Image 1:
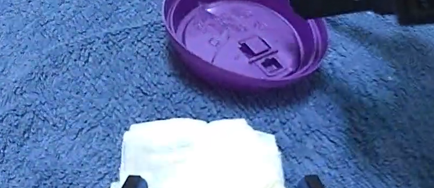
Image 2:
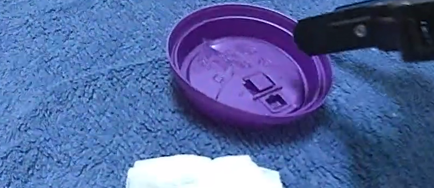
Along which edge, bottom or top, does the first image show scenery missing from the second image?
Bottom.

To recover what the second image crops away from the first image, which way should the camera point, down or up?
Down.

